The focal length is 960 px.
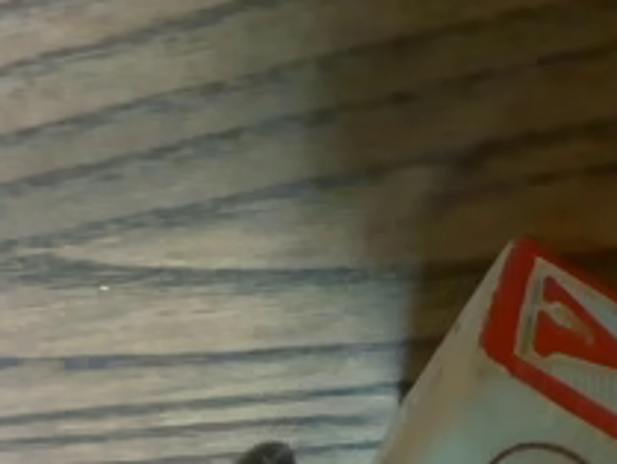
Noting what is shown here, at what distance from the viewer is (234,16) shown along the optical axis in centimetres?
11.3

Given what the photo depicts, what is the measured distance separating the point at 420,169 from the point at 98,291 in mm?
47

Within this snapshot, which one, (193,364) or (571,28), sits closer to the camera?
(571,28)

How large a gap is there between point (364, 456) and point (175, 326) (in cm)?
3.0

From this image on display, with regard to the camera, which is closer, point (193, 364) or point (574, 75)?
point (574, 75)

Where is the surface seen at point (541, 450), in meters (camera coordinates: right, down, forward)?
(0.020, 0.019, 0.083)

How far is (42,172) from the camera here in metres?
0.13

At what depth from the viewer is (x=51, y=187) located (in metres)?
0.13

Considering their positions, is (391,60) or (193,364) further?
(193,364)

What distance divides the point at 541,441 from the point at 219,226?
0.179ft

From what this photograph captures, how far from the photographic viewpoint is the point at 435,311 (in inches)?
4.68

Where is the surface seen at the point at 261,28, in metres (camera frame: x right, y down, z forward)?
(-0.005, -0.023, 0.113)

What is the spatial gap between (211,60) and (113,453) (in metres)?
0.06

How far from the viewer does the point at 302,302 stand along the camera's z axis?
124 mm

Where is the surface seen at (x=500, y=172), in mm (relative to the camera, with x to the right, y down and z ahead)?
(22, -7, 109)

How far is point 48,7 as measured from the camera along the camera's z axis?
121mm

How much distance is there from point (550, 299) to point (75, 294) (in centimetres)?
6.5

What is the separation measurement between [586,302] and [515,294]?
0.01m

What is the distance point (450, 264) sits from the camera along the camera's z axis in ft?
0.38

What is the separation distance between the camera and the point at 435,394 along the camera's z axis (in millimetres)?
92

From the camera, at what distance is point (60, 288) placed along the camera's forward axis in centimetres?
13.5
